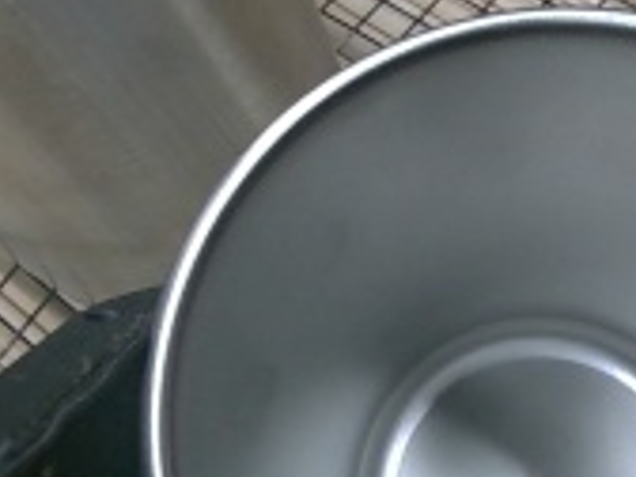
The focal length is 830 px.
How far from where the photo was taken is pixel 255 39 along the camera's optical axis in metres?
0.145

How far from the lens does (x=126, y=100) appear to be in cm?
13.3

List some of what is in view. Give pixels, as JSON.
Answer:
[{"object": "cup", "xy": [596, 391]}]

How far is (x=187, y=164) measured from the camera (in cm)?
15.0

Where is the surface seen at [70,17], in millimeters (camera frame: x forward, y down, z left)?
(117, -29, 31)

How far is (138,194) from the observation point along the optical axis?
15.1 cm

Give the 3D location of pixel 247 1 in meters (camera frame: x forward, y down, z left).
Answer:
(0.140, -0.038, 0.011)

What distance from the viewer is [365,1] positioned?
247mm

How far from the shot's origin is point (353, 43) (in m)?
0.242

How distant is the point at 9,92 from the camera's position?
0.404 ft

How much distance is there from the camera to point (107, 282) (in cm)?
17.3
